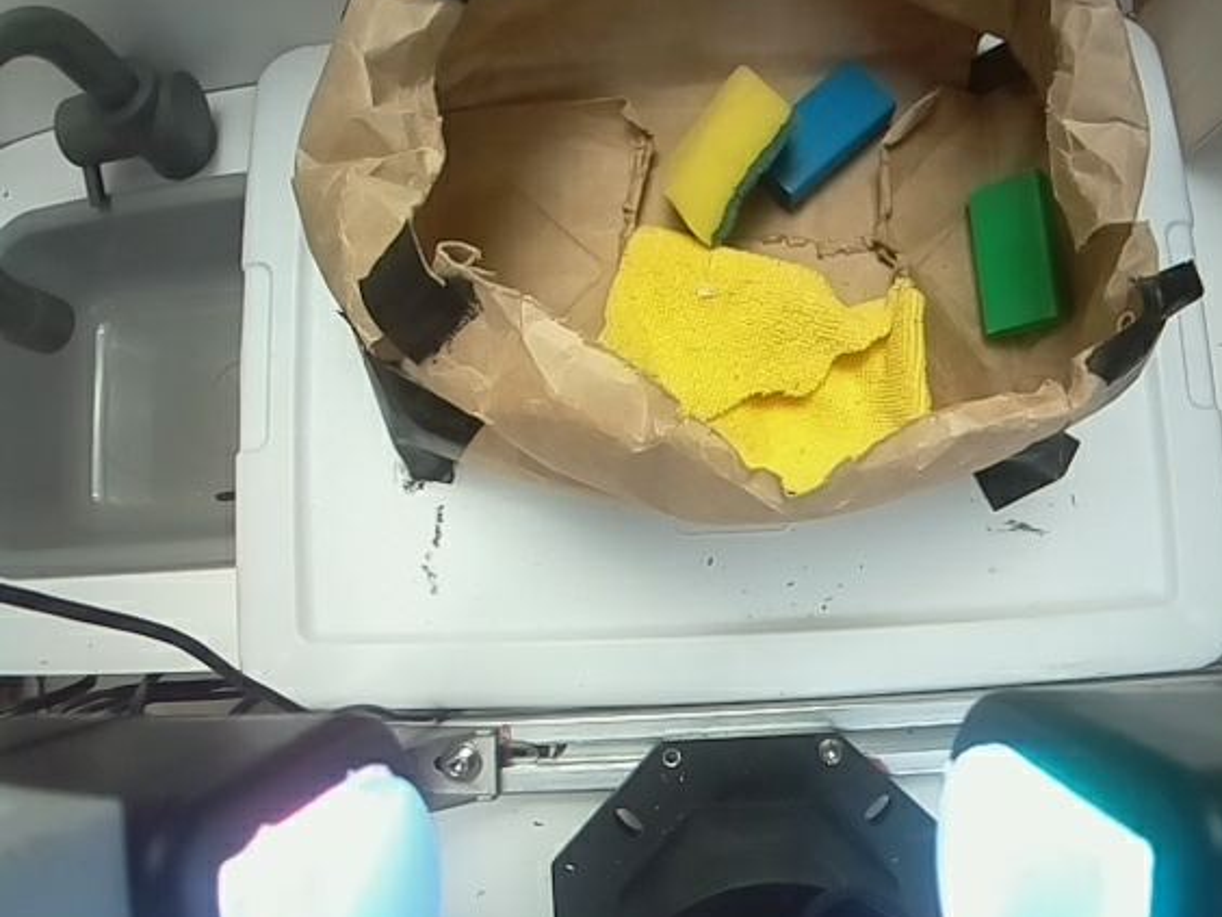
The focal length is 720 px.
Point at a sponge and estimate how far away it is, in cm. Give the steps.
Location: (739, 133)
Edges: (684, 220), (767, 86)
Apparent span = √((767 − 684)² + (220 − 86)²) = 158 px
True span ≈ 6.0 cm
Distance = focal length × true span / apparent span = 720 × 6.0 / 158 = 27.3 cm
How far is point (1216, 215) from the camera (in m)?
0.298
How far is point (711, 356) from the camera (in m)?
0.275
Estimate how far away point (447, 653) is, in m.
0.290
